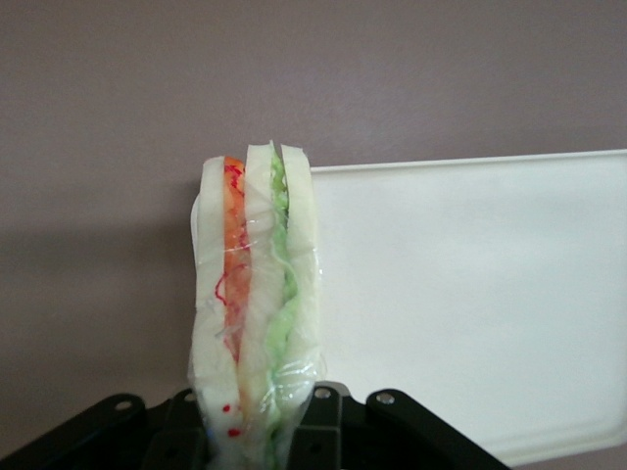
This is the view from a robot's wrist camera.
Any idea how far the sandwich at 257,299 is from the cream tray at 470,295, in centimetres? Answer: 22.6 centimetres
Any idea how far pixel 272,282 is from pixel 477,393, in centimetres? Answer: 26.2 centimetres
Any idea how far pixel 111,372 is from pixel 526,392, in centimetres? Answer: 33.2 centimetres
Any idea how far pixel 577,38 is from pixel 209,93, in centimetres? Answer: 27.7 centimetres
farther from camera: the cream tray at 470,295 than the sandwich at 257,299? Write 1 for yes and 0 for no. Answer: 1
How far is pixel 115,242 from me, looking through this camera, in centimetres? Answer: 25.5 centimetres
